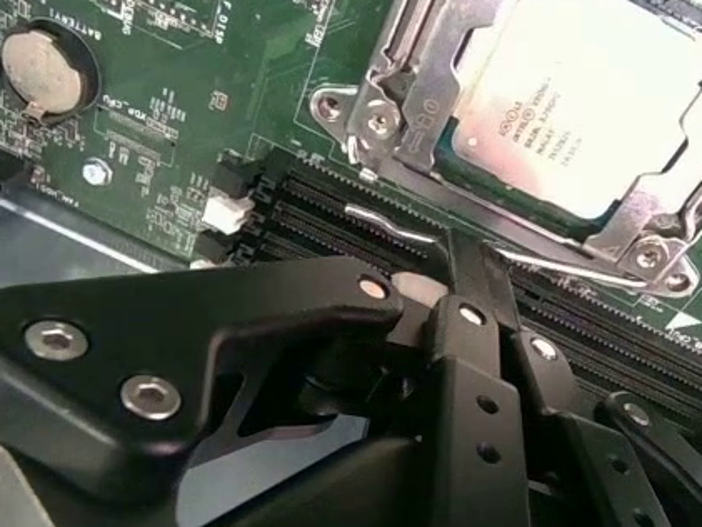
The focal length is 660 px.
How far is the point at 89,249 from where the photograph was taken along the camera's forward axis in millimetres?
192

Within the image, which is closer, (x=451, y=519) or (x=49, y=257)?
(x=451, y=519)

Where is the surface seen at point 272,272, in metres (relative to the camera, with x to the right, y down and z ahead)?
(-0.012, 0.002, 0.107)

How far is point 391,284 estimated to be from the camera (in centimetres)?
12.3

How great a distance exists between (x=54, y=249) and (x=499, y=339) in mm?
126

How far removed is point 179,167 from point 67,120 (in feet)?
0.103

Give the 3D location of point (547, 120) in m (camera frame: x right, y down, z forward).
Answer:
(0.042, -0.030, 0.138)

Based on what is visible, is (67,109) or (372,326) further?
(67,109)

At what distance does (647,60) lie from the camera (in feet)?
0.416

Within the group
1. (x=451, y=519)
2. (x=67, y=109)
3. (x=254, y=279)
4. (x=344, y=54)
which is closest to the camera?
(x=451, y=519)

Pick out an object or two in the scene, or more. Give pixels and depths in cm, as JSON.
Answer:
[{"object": "cpu", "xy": [589, 84], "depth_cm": 13.2}, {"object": "green motherboard", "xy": [174, 9], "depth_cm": 15.8}]

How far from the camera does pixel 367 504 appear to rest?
7.7cm

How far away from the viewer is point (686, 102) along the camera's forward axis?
5.10 inches

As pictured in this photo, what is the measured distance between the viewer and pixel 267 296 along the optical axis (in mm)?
101

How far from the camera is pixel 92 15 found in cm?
16.5

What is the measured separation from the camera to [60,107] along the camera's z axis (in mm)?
174

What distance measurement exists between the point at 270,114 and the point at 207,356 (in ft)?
0.308

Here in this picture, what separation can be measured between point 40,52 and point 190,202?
0.049 m
